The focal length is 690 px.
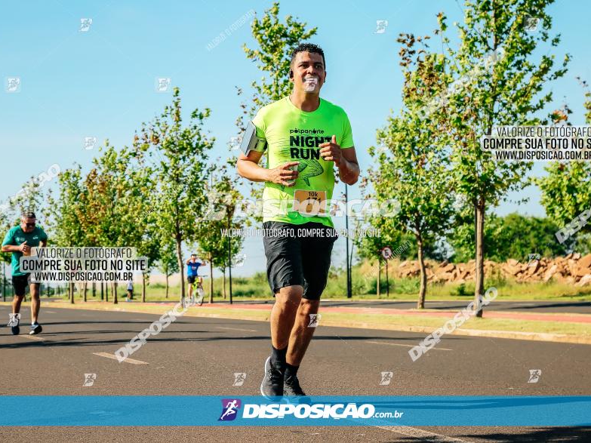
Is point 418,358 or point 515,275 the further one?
point 515,275

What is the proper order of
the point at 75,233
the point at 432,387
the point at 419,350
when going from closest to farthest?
the point at 432,387
the point at 419,350
the point at 75,233

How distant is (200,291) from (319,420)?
26695 mm

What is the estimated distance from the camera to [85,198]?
1652 inches

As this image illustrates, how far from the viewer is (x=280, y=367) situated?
4534mm

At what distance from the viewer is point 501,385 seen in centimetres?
648

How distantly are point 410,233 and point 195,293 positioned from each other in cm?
1010

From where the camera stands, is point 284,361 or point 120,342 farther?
point 120,342

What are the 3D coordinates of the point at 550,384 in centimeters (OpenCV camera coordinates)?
(243, 156, 657)

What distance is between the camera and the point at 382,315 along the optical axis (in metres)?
19.1

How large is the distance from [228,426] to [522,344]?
325 inches

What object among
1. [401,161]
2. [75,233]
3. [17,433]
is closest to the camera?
[17,433]

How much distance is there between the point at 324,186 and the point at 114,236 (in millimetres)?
35857

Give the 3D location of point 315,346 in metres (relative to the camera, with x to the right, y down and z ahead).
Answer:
(0.31, 1.93, 10.67)

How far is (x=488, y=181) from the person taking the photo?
17.4 m

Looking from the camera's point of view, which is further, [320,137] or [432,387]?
[432,387]

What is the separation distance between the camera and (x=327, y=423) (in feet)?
15.1

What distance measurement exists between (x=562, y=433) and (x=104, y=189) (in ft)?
122

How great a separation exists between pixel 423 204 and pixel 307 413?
72.7 feet

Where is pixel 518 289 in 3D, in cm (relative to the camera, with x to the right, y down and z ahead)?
(1412, 429, 4355)

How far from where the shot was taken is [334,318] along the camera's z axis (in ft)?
60.3

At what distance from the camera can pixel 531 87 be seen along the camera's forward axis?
17.0 metres

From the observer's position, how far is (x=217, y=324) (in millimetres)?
17327
